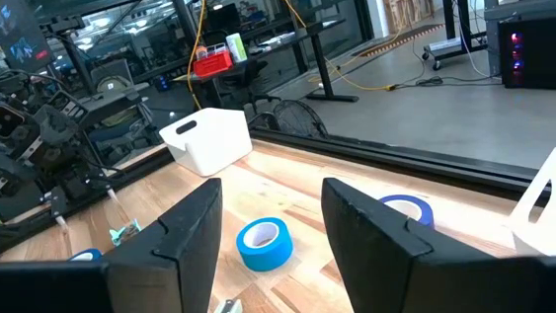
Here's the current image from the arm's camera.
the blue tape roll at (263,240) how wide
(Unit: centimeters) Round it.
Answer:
6 cm.
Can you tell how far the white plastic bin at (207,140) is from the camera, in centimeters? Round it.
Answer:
60 cm.
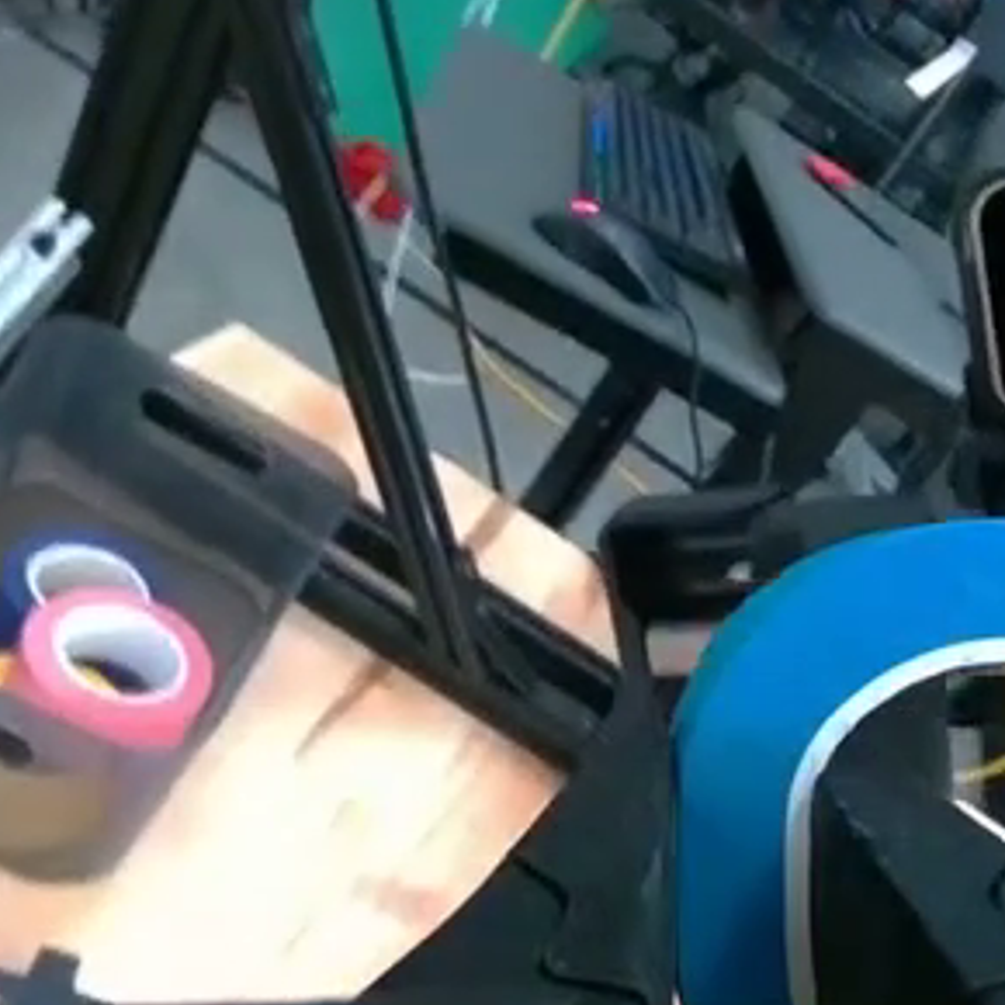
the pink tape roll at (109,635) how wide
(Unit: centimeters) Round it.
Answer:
6 cm.
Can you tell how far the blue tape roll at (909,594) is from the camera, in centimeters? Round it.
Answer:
9 cm.
